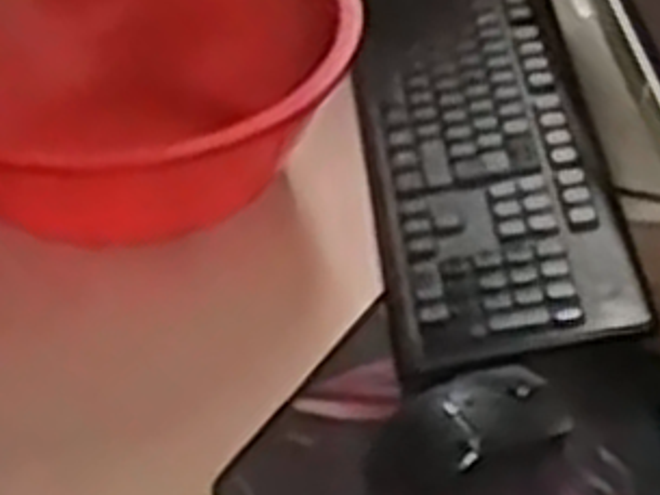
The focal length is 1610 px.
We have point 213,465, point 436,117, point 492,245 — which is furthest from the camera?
point 436,117

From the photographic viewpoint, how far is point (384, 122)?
3.627ft

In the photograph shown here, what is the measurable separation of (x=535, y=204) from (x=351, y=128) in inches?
6.19

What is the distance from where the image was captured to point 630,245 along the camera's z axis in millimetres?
972

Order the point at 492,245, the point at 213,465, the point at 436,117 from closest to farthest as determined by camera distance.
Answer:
the point at 213,465
the point at 492,245
the point at 436,117

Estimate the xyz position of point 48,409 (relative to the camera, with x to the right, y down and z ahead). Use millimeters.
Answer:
(-161, 94, 943)

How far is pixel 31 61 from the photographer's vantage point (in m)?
1.22

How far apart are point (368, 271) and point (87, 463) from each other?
8.29 inches

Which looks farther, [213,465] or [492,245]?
[492,245]

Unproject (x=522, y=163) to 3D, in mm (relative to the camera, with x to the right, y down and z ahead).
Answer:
(124, -55, 1041)

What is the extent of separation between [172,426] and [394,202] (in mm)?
210

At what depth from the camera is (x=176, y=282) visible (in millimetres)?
1017

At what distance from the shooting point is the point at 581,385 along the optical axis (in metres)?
0.89

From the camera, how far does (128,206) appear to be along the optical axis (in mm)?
1023

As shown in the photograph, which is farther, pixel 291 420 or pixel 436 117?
pixel 436 117

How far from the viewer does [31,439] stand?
92.2 centimetres

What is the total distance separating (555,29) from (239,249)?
295 mm

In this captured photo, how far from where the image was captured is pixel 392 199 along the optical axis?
1.03 meters

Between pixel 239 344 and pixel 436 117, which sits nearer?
pixel 239 344

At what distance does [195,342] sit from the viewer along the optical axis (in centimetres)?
98.7

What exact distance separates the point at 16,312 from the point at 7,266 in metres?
0.04

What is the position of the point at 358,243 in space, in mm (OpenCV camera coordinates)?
(18, -3, 1016)

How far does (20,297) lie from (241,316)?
0.14 meters
